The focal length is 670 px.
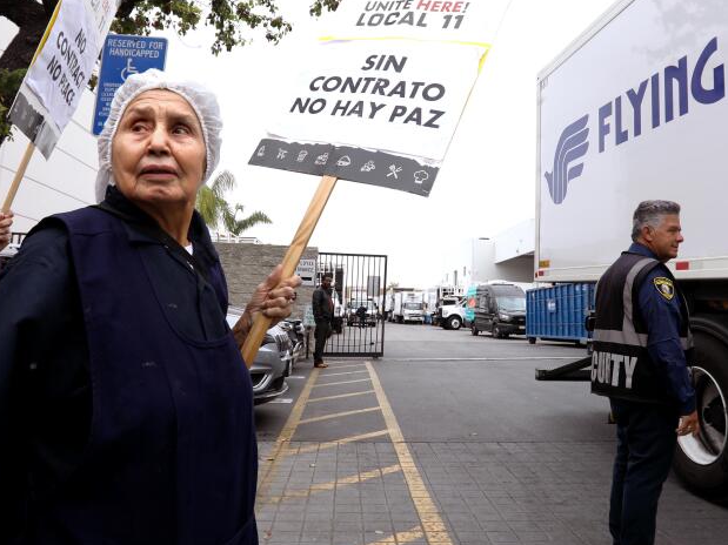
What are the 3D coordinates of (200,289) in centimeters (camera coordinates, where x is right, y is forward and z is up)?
(-35, 150, -3)

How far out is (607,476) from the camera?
5.56 meters

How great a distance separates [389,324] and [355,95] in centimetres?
3661

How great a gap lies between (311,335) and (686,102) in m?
11.1

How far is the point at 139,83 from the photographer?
166 cm

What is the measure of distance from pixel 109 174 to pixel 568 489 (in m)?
4.54

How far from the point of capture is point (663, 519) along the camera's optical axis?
14.8 feet

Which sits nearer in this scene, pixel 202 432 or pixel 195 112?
pixel 202 432

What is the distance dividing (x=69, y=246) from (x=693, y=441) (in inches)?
193

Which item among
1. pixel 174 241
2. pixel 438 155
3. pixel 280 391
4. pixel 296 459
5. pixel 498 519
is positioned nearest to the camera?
pixel 174 241

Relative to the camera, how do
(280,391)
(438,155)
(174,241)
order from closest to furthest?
(174,241) < (438,155) < (280,391)

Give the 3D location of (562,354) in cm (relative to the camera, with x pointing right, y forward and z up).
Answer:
(483, 1615, -194)

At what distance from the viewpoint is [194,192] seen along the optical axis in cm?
156

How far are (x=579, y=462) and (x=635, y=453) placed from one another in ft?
8.69

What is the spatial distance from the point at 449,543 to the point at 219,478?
3.17 meters

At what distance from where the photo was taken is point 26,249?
1.24m

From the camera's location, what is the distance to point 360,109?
240 centimetres

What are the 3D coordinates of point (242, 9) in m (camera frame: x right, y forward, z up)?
(-1.49, 8.25, 3.28)

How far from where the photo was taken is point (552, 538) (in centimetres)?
421

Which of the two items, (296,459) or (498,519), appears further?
(296,459)

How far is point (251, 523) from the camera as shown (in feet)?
5.05

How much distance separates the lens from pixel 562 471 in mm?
5680

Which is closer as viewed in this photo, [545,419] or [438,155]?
[438,155]
